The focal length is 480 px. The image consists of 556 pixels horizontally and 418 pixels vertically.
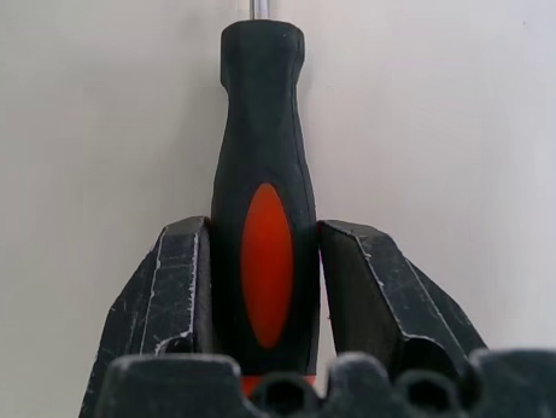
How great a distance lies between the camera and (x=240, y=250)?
9.3 cm

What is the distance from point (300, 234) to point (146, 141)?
43 mm

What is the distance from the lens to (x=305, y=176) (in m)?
0.105

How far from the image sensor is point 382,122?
13.3 centimetres

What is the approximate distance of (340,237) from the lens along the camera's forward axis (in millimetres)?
88

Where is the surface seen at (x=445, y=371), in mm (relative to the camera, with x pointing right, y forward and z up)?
(21, 62, -21)

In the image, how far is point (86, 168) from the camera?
10.8cm

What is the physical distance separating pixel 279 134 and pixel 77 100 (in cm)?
5.2

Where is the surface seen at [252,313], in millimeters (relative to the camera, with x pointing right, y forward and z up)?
(-5, 91, -20)

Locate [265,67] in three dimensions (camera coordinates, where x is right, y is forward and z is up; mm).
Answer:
(-3, 111, 33)

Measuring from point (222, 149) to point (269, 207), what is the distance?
0.021 metres

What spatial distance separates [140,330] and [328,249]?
44 mm

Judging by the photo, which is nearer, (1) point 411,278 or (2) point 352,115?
(1) point 411,278

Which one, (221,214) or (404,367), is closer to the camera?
(404,367)

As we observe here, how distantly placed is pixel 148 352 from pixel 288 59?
7.7 cm

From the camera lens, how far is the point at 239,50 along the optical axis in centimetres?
11.4

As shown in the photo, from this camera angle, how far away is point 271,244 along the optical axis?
9.3 cm

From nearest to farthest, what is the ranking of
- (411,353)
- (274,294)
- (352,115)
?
1. (411,353)
2. (274,294)
3. (352,115)

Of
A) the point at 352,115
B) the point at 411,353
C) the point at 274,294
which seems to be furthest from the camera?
the point at 352,115

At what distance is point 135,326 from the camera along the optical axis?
62 mm

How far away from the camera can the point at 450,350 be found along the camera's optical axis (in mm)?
63
